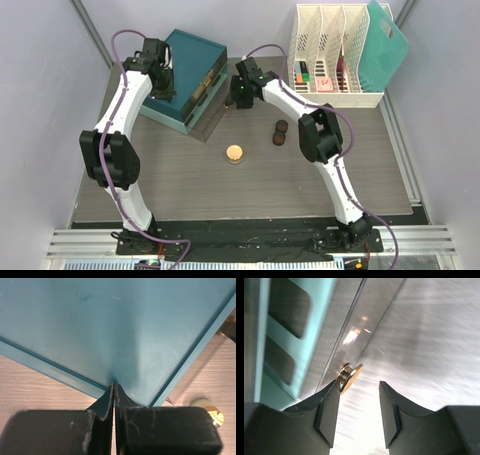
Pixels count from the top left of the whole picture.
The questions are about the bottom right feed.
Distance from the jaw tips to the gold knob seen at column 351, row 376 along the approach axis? Estimated 8 mm.
